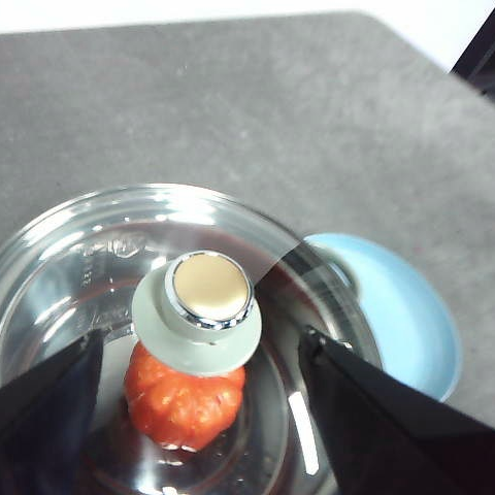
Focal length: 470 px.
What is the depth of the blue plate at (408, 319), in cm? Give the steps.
Physical span ≈ 18.2 cm
Edges: (353, 236), (449, 394)
Span in pixels = sqrt((449 - 353)^2 + (394 - 236)^2) = 185 px
Distance from the camera = focal length * physical span / span in pixels = 470 * 18.2 / 185 = 46.2 cm
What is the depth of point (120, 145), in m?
0.56
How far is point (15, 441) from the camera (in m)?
0.08
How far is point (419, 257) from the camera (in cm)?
56.3
